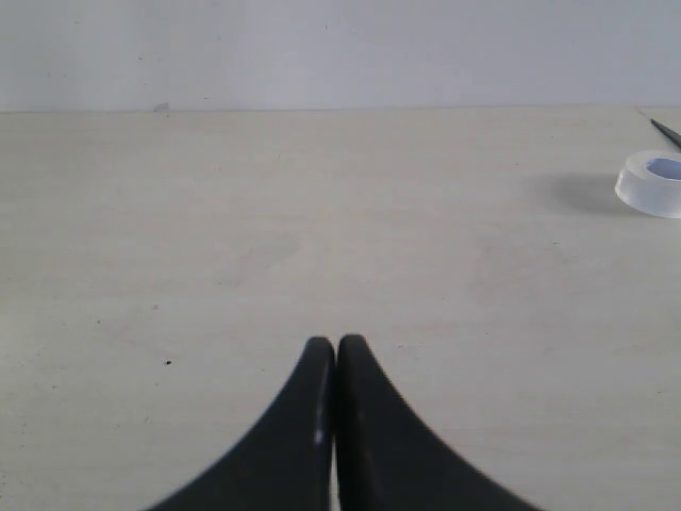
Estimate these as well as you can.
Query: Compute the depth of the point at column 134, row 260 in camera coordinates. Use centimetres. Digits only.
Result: 42.1
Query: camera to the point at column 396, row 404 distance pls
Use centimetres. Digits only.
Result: 8.7
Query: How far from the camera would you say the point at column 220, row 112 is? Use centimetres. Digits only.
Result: 68.0
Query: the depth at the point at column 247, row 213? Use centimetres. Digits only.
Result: 47.9
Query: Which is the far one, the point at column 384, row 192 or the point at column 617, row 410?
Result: point at column 384, row 192
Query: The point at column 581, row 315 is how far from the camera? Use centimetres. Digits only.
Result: 36.7
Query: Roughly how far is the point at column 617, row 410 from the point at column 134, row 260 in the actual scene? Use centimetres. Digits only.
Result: 35.3
